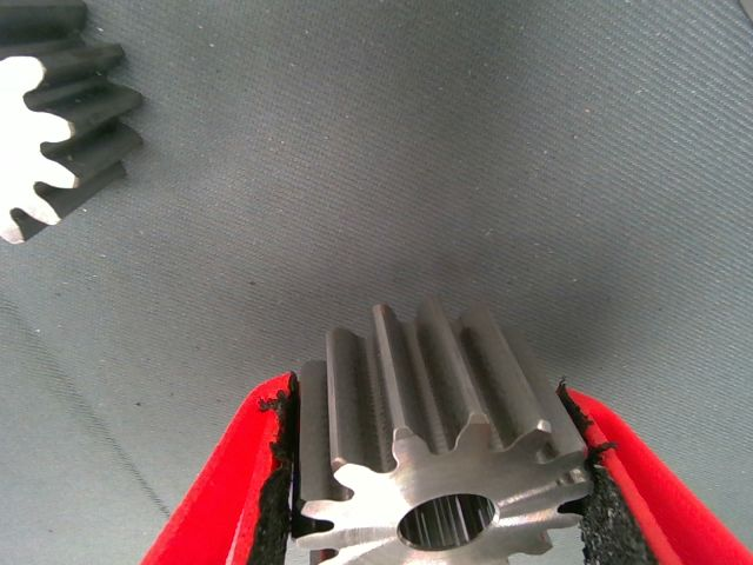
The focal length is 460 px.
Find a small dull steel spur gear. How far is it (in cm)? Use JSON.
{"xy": [442, 452], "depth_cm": 6.7}
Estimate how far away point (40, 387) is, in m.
0.128
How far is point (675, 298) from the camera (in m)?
0.125
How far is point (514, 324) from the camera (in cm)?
12.6
